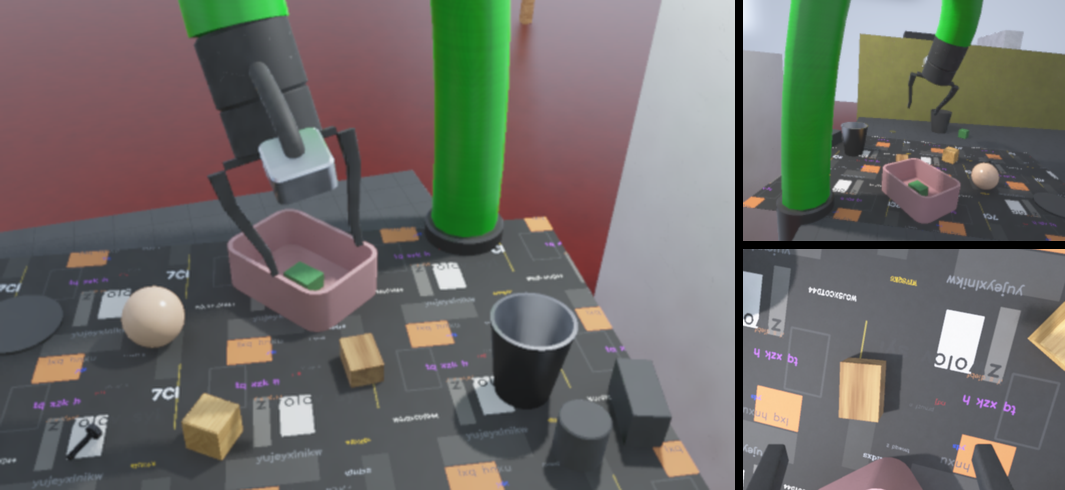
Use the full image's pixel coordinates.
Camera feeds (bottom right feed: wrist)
Relative to the camera, the block at pixel column 861, row 388 sits at a depth of 0.239 metres.
Along the camera's viewing axis, the spot at pixel column 991, row 391 is 0.249 metres out.
The estimated depth of the spot at pixel column 1031, row 299 from the camera is 0.233 metres.
The spot at pixel column 820, row 422 is at a depth of 0.272 metres.
Straight-line distance, the spot at pixel column 964, row 422 to the block at pixel column 861, row 388: 0.083 metres.
